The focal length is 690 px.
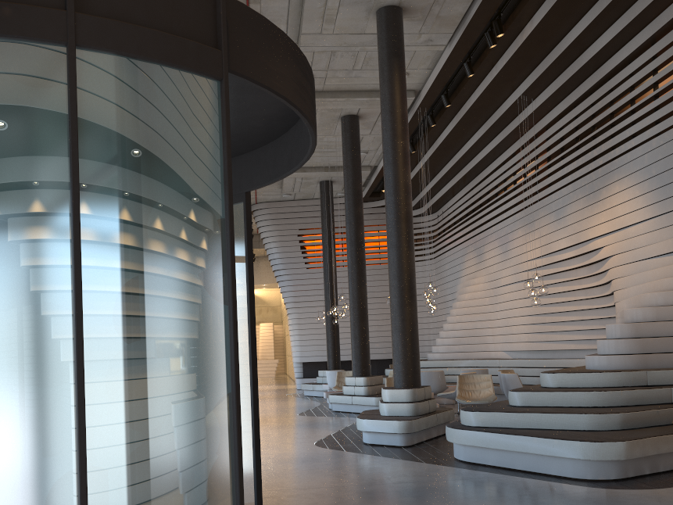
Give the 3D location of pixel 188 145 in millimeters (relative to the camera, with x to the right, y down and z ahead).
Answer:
(-575, -412, 2710)

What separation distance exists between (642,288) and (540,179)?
4472 mm

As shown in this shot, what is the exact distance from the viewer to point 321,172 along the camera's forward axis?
735 inches

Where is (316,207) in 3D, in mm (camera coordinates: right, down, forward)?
(-661, -1431, 22429)

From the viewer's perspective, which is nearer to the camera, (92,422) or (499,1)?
(92,422)

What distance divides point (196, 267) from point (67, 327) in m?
0.54

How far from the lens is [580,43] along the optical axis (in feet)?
34.5

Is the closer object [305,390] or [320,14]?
[320,14]

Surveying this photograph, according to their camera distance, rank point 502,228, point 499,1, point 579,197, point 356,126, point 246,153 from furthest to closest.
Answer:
point 502,228, point 356,126, point 579,197, point 499,1, point 246,153

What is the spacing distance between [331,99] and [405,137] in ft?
13.2

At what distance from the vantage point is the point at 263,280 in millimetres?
34712

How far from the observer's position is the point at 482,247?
16.7 m

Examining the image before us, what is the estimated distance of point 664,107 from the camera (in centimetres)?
933

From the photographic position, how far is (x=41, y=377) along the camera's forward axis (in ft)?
7.47

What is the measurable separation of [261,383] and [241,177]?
2380 cm

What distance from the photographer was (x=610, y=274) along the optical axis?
10781mm

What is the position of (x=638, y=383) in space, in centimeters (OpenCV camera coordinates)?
(325, 141, 742)

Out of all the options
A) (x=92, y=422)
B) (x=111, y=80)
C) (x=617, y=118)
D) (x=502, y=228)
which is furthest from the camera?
(x=502, y=228)

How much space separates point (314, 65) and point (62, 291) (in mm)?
10353

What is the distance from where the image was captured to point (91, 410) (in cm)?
233

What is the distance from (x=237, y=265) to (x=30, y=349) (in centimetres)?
286

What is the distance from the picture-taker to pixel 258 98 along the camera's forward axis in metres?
4.03
